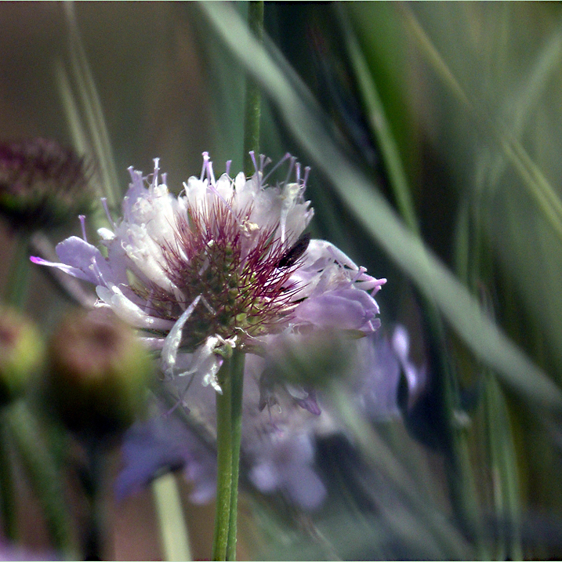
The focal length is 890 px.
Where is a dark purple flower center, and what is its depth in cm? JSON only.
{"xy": [223, 277], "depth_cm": 8.9}
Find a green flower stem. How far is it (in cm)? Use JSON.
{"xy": [227, 456], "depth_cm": 8.0}
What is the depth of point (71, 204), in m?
0.10
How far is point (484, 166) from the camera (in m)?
0.12
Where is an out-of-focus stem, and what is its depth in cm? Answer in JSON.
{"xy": [42, 476], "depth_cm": 7.5}
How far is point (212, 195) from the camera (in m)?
0.09
